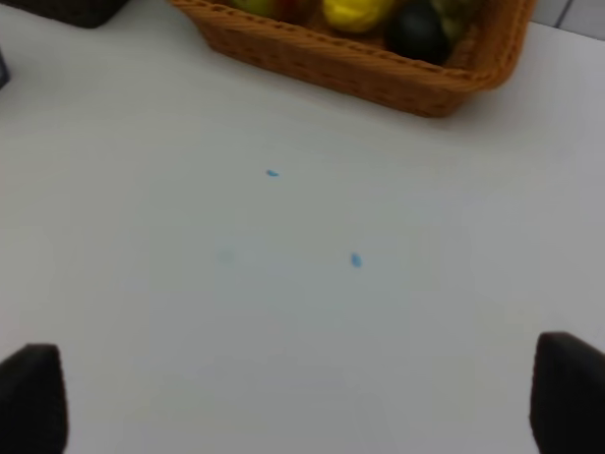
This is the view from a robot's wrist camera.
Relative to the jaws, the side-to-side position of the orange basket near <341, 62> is 4.6 cm to the right.
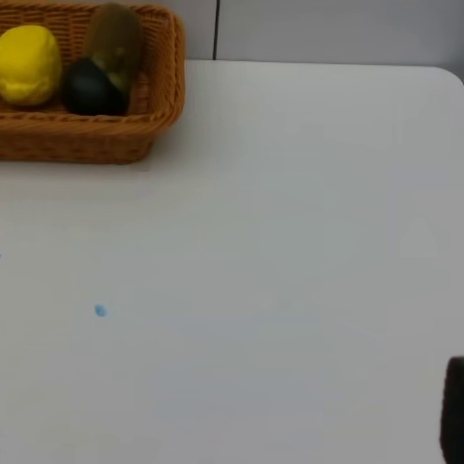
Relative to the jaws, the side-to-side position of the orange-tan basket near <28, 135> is 14.5 cm to the left.
